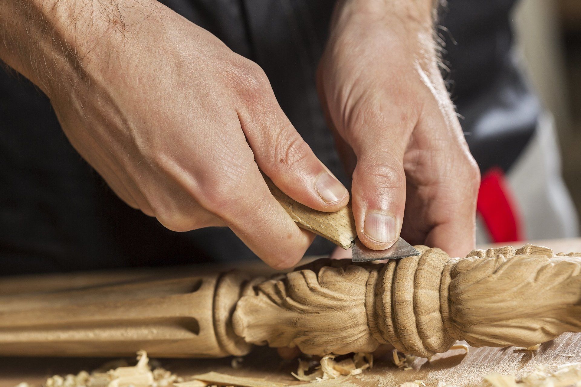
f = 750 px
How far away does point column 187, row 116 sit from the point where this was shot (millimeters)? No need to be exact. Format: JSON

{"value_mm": 339}

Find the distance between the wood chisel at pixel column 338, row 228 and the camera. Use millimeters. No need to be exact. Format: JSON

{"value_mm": 363}

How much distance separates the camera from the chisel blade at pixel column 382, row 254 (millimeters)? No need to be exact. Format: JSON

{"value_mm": 353}

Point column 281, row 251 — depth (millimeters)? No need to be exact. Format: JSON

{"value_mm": 373}

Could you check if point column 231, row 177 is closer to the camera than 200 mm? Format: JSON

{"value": false}

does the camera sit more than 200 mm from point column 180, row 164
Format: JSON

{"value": true}

